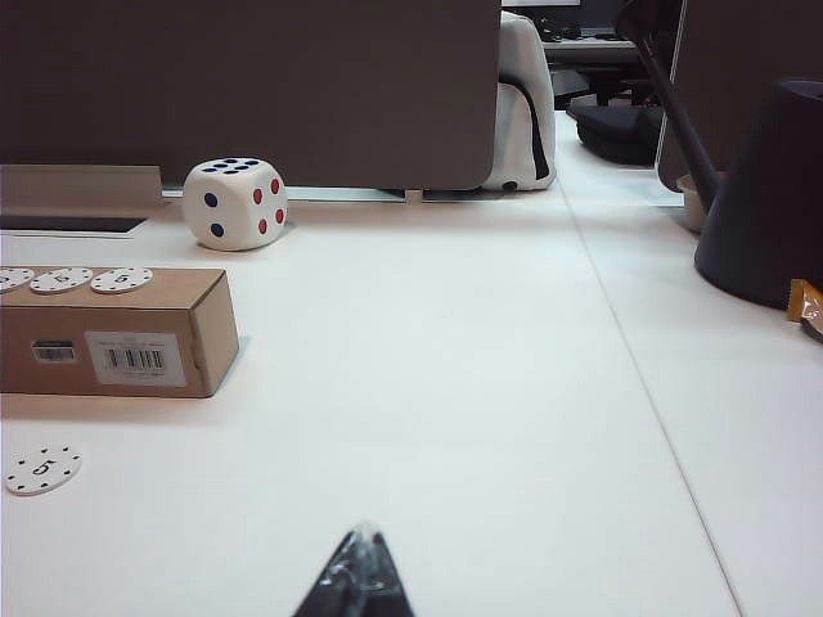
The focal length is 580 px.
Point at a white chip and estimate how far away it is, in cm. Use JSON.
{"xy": [121, 279], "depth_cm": 39.9}
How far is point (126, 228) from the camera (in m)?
0.690
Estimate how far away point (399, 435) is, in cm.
35.8
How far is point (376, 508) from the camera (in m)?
0.306
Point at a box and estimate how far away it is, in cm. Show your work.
Position in the image: (161, 339)
Opposite edges: (118, 293), (118, 395)
Apparent size = 395 - 293 = 102 px
Physical size ~ 7.0 cm
Distance = focal length * physical size / apparent size = 580 * 7.0 / 102 = 39.8 cm
